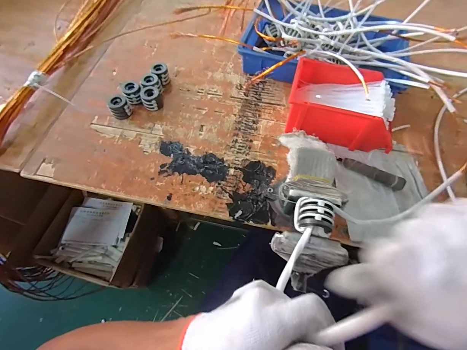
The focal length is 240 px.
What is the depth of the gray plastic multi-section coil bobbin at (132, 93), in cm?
63.0
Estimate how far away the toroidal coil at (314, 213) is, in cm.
35.9
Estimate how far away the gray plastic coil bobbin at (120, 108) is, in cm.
60.7
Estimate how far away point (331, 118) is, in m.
0.52
